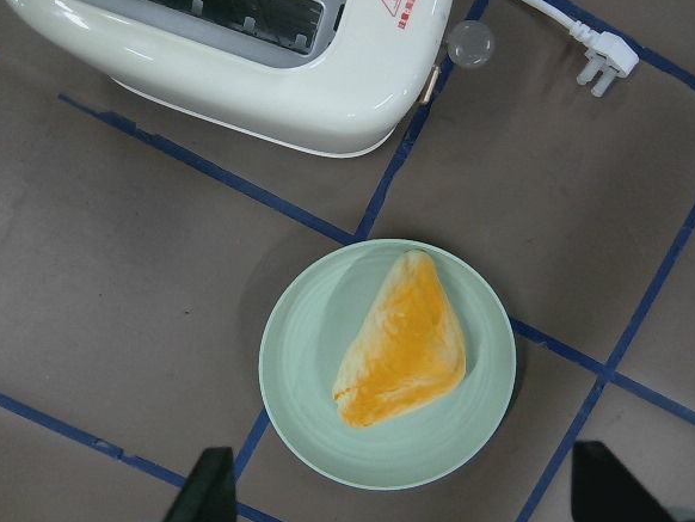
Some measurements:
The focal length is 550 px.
**Question:** How much distance separates the camera from the spot at (574, 194)?
**Answer:** Around 43.8 cm.

**Question:** What's the camera depth reading for the spot at (232, 231)?
**Answer:** Around 43.2 cm.

**Question:** The spot at (57, 287) is how far from the camera?
**Answer:** Around 43.3 cm.

**Question:** Could you work out the distance between the spot at (634, 185) and the spot at (441, 466)?
**Answer:** Around 27.6 cm.

